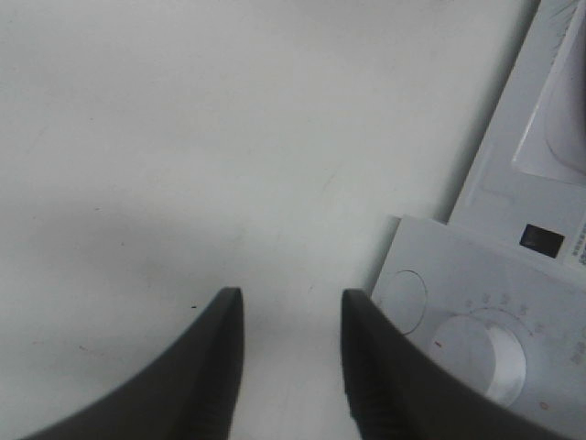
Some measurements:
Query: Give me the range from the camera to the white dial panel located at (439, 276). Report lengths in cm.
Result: ~24.0cm.
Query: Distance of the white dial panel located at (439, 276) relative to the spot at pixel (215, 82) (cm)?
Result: ~15.3cm.
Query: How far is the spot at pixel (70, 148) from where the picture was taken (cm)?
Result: ~21.7cm.
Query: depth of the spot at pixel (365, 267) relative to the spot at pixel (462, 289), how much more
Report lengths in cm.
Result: ~7.0cm.
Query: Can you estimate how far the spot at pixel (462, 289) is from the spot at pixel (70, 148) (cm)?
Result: ~19.9cm.
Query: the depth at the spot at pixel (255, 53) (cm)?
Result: ~23.8cm.
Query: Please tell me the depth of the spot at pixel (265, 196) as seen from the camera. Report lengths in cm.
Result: ~25.8cm.
